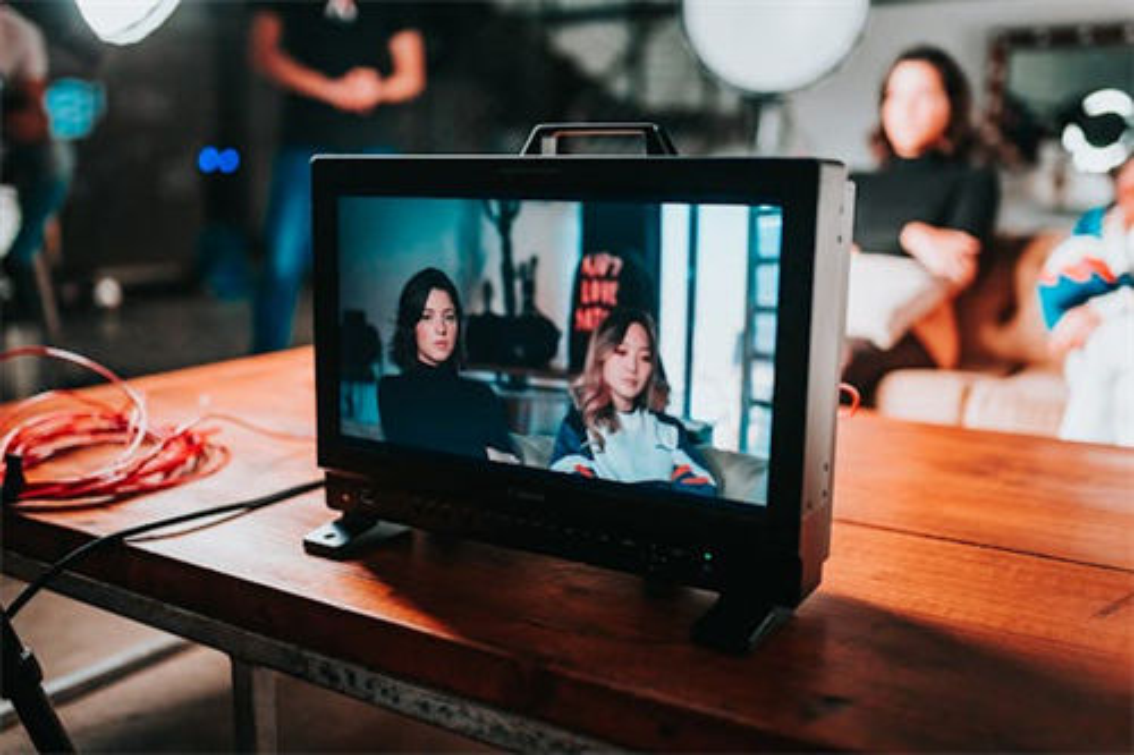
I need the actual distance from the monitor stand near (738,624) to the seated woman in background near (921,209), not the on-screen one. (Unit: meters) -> 2.37m
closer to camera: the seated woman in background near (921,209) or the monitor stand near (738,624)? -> The monitor stand
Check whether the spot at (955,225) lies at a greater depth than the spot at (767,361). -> Yes
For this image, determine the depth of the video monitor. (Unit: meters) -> 1.57m
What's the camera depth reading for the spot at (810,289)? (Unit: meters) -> 1.45m
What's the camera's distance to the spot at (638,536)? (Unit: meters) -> 1.56m
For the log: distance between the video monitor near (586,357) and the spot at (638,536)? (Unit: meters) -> 0.17m
